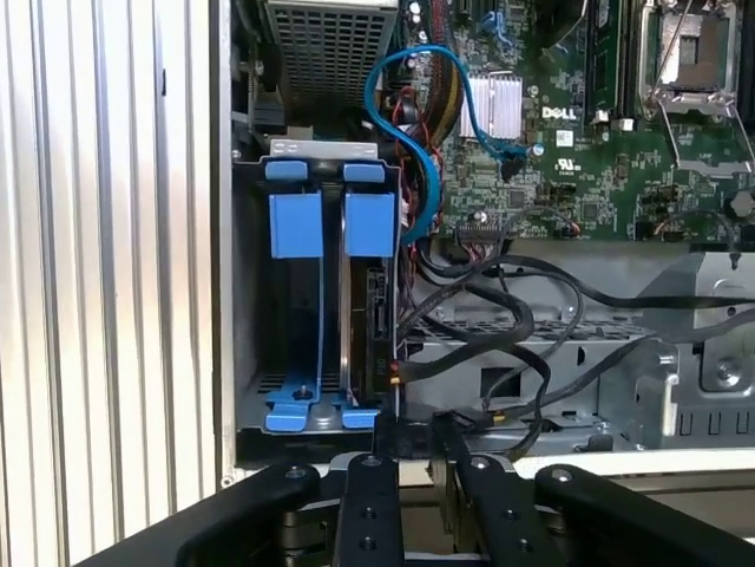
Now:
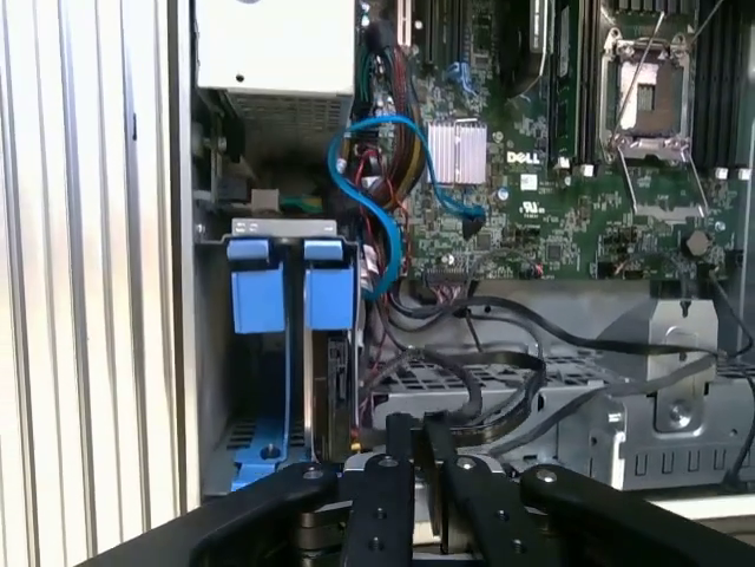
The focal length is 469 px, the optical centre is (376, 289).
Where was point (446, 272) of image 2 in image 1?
[478, 229]
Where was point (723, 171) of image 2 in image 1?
out of view
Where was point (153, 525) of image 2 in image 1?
[179, 484]
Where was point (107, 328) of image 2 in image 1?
[135, 284]
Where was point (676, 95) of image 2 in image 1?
[721, 47]
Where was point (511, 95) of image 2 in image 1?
[548, 43]
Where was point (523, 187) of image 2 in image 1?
[558, 143]
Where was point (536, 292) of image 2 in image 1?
[570, 254]
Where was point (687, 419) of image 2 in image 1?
[736, 378]
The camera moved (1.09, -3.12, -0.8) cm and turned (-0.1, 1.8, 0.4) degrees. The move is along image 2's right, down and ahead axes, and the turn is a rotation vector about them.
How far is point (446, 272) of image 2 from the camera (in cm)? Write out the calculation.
In image 1: (478, 229)
Lens distortion: small
With the camera's turn undone = (478, 229) rotated by (0.1, -1.8, -0.4) degrees = (462, 228)
Disparity in y = 228 − 272 = -44 px
Pixels from centre = 228 − 289 = -61 px
Depth = (focal length × move down − pixels from centre × move ahead) ÷ disparity = (469 × (-3.12) − (-61) × (-0.8)) ÷ (-44) = (-1463.28 − 48.8) ÷ (-44) = -1512.08 ÷ (-44) = 34.4 cm
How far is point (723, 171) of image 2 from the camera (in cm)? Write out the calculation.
In image 1: out of view, so can't triangulate
Estimated depth ≈ 36.2 cm
